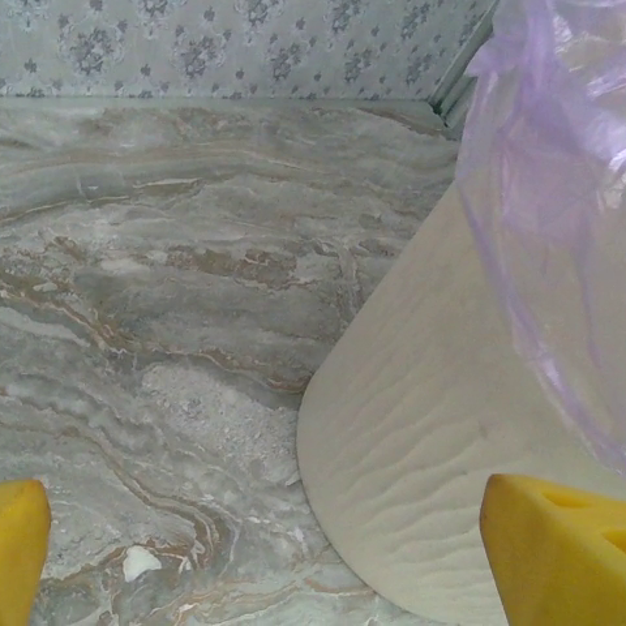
Input: Tell me how far the end effector's fingertips are from the pink-purple bag at [564, 157]. Tell me briefly.
Output: Looks like 4.6 in.
